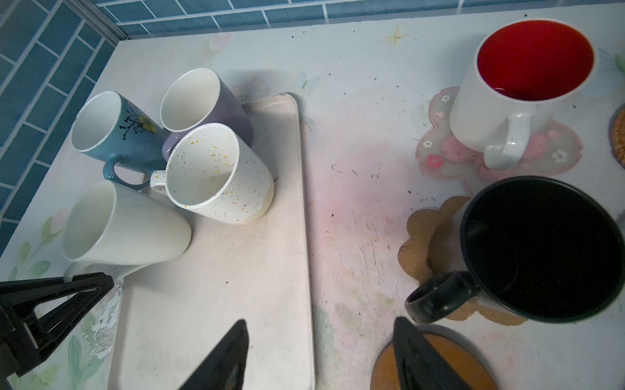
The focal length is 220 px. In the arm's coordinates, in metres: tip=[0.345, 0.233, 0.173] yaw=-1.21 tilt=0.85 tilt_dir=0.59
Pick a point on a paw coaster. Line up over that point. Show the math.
Paw coaster: pixel (419, 236)
Where the gripper would land: (353, 305)
Error right in the picture ~ 0.076 m
Error up in the picture ~ 0.068 m
Picture right, in the arm's axes = (cos(yaw), sin(yaw)) = (cos(-1.21), sin(-1.21)) = (0.353, -0.936)
Picture up, in the arm's axes = (-sin(yaw), cos(yaw)) = (0.936, 0.353)
Move = error right * picture right + error up * picture up = 0.076 * (0.353, -0.936) + 0.068 * (0.936, 0.353) = (0.090, -0.047) m
Goal = tip + move = (0.345, 0.233) + (0.090, -0.047) = (0.435, 0.186) m
Distance to move = sqrt(0.090**2 + (-0.047)**2) = 0.102 m
Already lined up (within 0.02 m)? 0.102 >= 0.02, so no
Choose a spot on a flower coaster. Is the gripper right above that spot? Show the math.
Flower coaster: pixel (554, 158)
Where the gripper would land: (353, 305)
Error right in the picture ~ 0.219 m
Error up in the picture ~ 0.139 m
Picture right, in the arm's axes = (cos(yaw), sin(yaw)) = (cos(-1.21), sin(-1.21)) = (0.353, -0.936)
Picture up, in the arm's axes = (-sin(yaw), cos(yaw)) = (0.936, 0.353)
Move = error right * picture right + error up * picture up = 0.219 * (0.353, -0.936) + 0.139 * (0.936, 0.353) = (0.207, -0.156) m
Goal = tip + move = (0.345, 0.233) + (0.207, -0.156) = (0.552, 0.077) m
Distance to move = sqrt(0.207**2 + (-0.156)**2) = 0.259 m
Lined up (within 0.02 m)? 0.259 >= 0.02, so no
